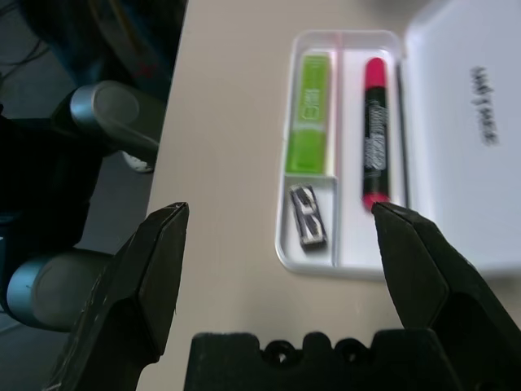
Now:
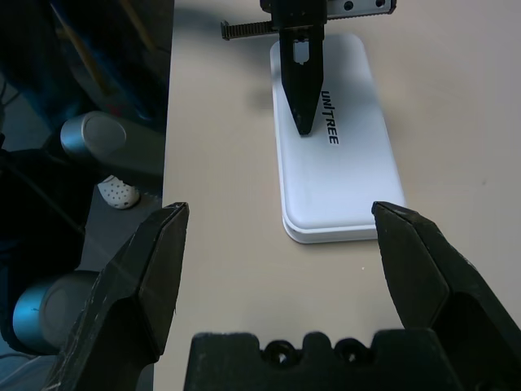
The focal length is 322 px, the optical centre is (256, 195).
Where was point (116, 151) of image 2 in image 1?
[127, 126]
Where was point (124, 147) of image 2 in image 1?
[136, 123]
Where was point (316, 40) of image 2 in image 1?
moved
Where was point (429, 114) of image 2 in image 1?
hidden
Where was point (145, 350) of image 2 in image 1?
on the gripper
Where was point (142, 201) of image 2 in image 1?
hidden
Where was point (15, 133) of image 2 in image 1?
[42, 87]
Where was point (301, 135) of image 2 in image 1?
moved
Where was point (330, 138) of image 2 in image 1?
moved
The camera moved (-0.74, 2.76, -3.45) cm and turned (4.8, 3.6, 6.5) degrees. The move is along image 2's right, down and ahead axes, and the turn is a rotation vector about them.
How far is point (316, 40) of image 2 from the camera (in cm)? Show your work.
Same point in image 1: it moved, so can't triangulate
Depth ≈ 21.7 cm
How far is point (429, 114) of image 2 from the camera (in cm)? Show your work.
Same point in image 1: hidden, so can't triangulate
Depth ≈ 26.6 cm
